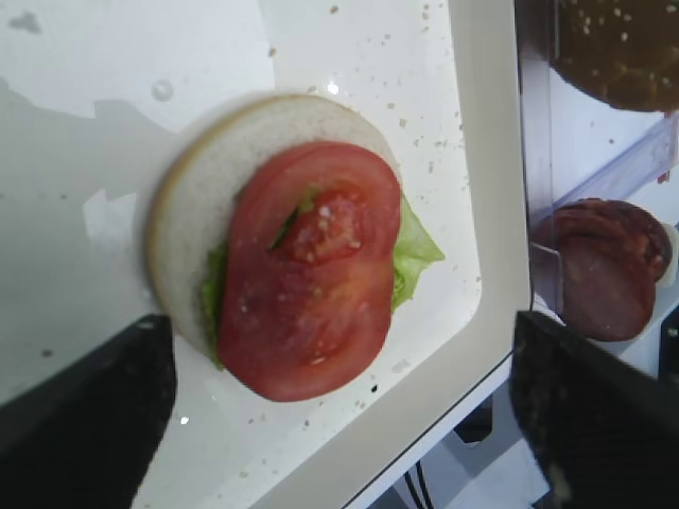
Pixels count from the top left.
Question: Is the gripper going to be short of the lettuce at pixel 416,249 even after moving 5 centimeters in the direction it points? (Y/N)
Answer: Y

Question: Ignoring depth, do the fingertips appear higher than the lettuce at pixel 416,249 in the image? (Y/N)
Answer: N

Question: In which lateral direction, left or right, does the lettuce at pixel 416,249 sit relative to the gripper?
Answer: right

